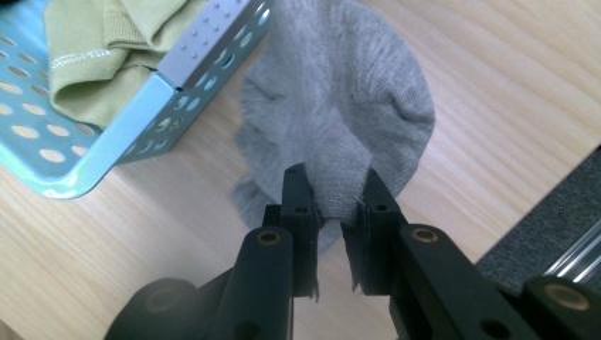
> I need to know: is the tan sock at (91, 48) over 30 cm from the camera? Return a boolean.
false
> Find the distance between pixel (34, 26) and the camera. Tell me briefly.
From where the picture was taken, pixel (34, 26) is about 19.2 cm away.
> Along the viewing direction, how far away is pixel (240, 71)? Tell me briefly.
Pixel (240, 71) has a depth from the camera of 18.7 cm.
